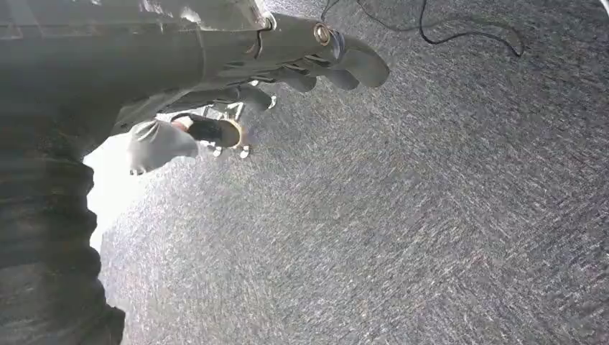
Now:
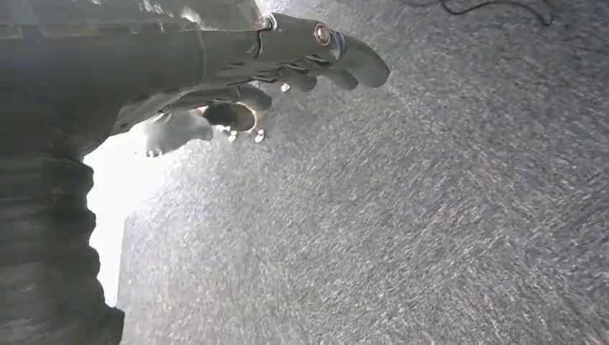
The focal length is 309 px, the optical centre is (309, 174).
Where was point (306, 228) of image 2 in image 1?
[290, 246]
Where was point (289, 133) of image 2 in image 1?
[274, 150]
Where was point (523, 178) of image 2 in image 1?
[499, 200]
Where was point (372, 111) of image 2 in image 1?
[355, 131]
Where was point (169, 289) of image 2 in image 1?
[148, 308]
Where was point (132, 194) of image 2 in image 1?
[112, 208]
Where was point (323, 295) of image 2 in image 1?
[306, 315]
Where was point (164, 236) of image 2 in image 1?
[144, 252]
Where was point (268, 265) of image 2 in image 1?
[252, 283]
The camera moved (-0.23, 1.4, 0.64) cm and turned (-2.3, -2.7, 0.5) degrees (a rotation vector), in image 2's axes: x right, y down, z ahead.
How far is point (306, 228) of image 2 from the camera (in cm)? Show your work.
Same point in image 1: (290, 246)
Lens distortion: small
Corrected for the turn = (290, 246) rotated by (2.3, 2.7, -0.5) degrees = (305, 233)
Parallax in y = 233 - 228 = 5 px, too small to triangulate
Depth ~ 81.5 cm
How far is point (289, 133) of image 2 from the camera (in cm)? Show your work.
Same point in image 1: (274, 150)
Lens distortion: small
Corrected for the turn = (274, 150) rotated by (2.3, 2.7, -0.5) degrees = (288, 138)
Parallax in y = 138 - 133 = 5 px, too small to triangulate
Depth ~ 99.7 cm
